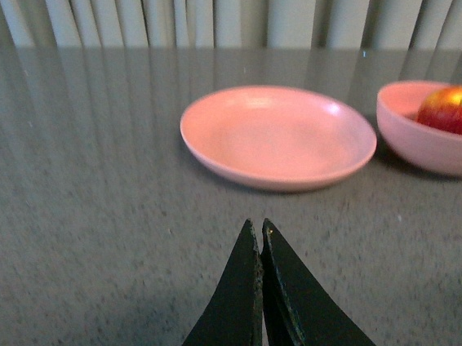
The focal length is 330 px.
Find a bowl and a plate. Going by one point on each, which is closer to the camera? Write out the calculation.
Bowl: at (431, 145), depth ≈ 26.6 cm
Plate: at (277, 135), depth ≈ 35.9 cm
Compare the depths: 26.6 < 35.9
Closer to the camera: bowl
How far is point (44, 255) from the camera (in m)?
0.220
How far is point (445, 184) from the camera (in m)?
0.292
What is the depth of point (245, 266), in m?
0.077
